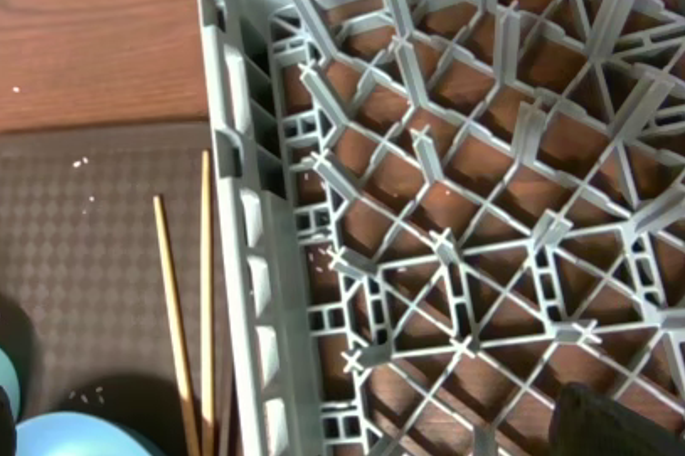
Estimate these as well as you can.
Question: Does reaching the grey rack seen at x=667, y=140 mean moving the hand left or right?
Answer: right

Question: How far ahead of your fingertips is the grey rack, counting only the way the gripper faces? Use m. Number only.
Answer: 0.229

